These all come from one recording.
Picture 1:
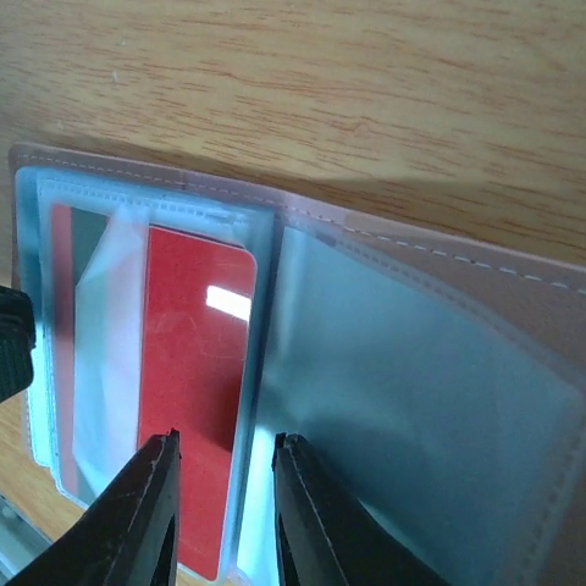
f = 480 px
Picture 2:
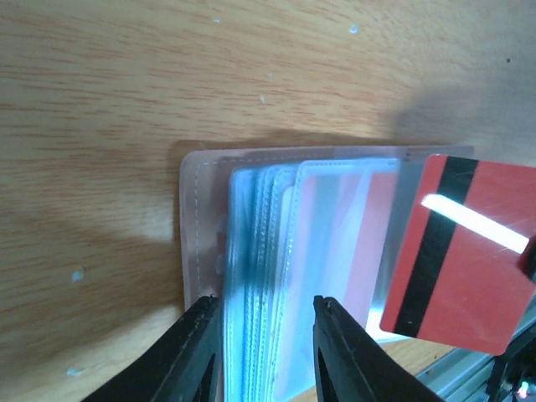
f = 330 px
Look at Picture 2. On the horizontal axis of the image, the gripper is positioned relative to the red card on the left.
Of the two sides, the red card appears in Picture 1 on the left.
